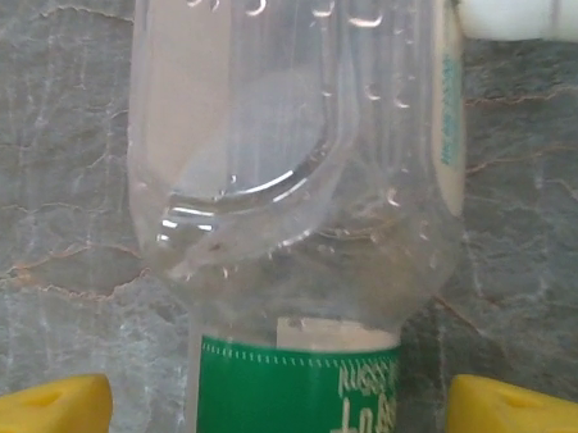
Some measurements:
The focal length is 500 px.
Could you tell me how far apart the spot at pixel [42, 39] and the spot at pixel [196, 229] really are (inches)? 6.1 inches
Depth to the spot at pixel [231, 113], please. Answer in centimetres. 7.4 centimetres
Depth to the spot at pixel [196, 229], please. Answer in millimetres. 76 millimetres
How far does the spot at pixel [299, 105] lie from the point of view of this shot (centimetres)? 7.0 centimetres
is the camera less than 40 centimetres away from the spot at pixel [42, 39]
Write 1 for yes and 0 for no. 1
